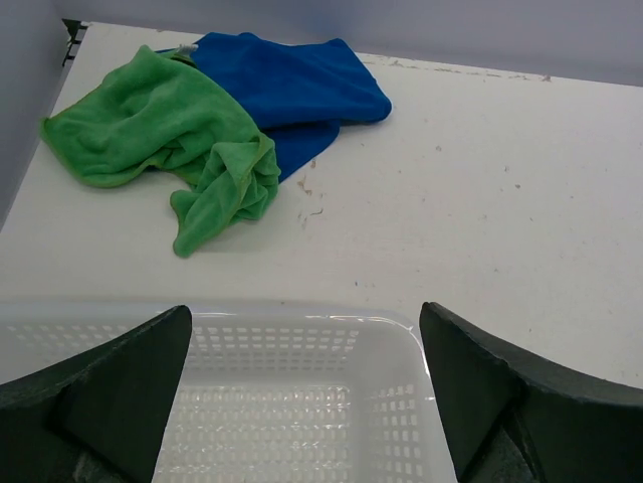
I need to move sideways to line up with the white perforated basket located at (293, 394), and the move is 22 mm to the left.
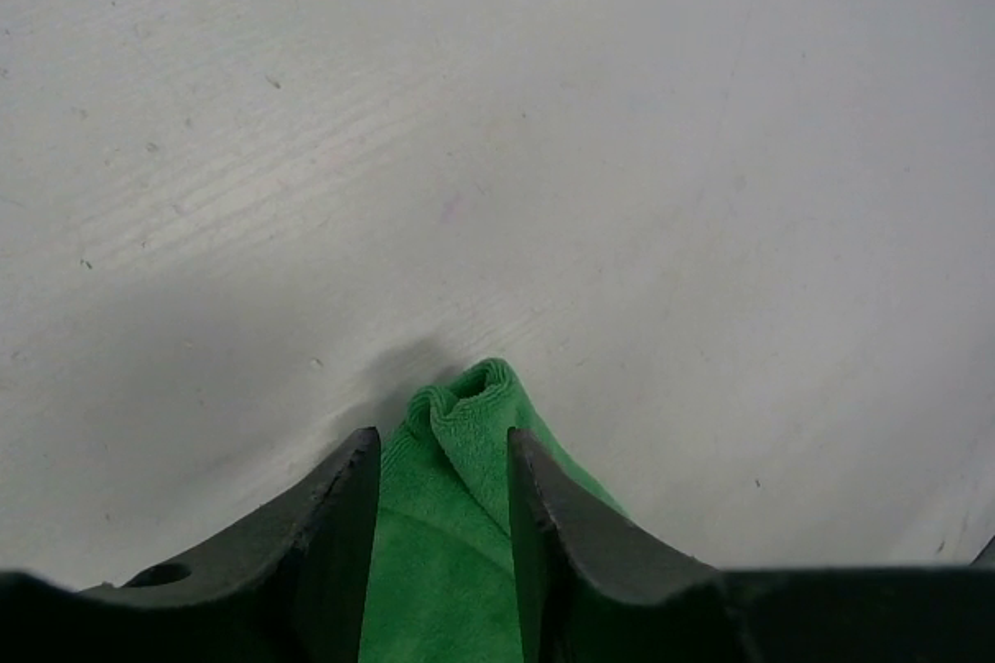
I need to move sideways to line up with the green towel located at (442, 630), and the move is 6 mm to the left.
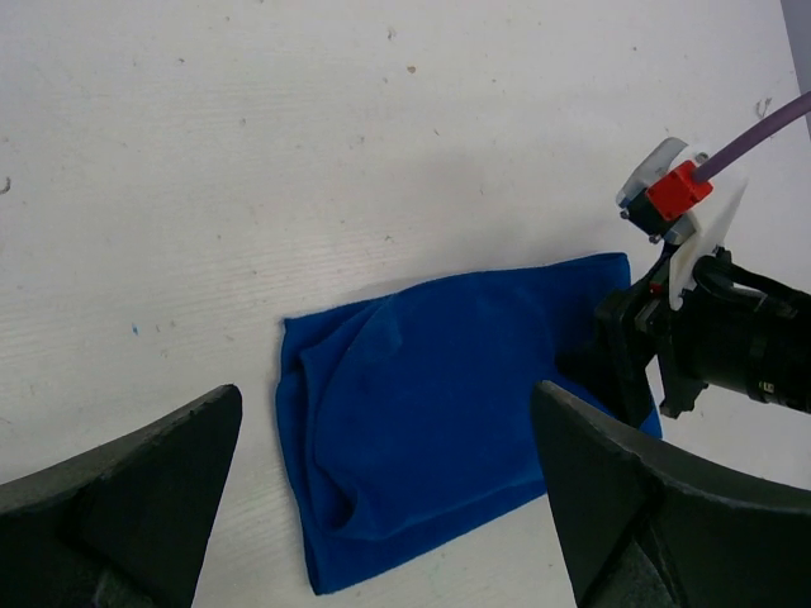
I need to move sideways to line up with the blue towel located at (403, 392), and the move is 2 mm to the right.
